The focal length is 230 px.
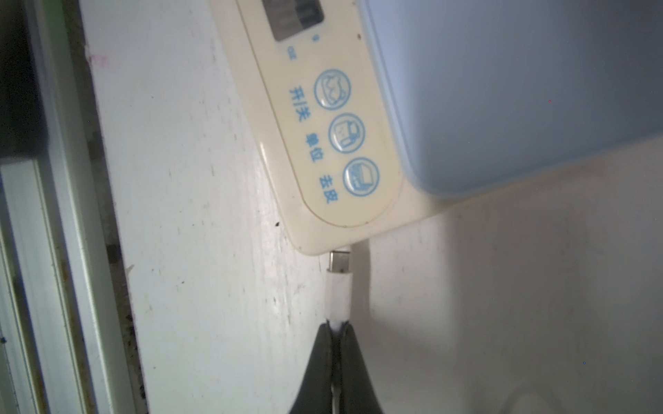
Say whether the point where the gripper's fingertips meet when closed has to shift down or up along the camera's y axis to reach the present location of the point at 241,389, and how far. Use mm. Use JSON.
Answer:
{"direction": "down", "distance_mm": 32}

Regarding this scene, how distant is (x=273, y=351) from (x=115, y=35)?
0.498 ft

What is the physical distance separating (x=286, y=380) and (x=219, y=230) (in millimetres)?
73

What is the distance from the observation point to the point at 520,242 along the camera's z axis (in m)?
0.094

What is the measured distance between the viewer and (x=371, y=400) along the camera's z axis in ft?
0.200

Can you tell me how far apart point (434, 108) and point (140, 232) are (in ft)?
0.442

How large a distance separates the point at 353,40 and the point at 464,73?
0.036 m

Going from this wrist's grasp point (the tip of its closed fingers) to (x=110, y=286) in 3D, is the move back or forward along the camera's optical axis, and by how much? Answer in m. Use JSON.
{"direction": "forward", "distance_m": 0.024}

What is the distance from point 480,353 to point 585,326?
4.2cm

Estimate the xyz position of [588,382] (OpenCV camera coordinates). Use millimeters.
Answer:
(106, 69, 96)

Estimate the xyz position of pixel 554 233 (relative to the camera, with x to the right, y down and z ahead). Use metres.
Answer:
(0.088, 0.010, 0.092)

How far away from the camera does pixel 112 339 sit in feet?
0.394

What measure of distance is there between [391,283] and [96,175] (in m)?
0.151

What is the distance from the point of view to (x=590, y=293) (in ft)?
0.305

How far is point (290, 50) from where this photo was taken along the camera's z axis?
8.0 centimetres

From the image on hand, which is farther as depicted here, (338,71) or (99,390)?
(99,390)

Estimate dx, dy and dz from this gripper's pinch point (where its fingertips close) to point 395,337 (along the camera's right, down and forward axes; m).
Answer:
(0.027, 0.004, 0.008)

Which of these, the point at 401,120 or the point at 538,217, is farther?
the point at 538,217

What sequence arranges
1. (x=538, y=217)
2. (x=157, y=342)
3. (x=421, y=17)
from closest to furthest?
1. (x=421, y=17)
2. (x=538, y=217)
3. (x=157, y=342)

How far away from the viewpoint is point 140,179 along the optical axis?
0.109 meters

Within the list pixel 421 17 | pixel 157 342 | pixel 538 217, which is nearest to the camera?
pixel 421 17

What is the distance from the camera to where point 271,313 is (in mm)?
107

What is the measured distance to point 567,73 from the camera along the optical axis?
0.194ft

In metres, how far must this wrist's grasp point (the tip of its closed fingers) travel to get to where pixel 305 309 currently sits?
0.018

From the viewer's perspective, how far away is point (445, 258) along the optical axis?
0.320 feet

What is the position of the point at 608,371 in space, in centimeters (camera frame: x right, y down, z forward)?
(11.2, 6.3, 9.5)

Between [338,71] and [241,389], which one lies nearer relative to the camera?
[338,71]
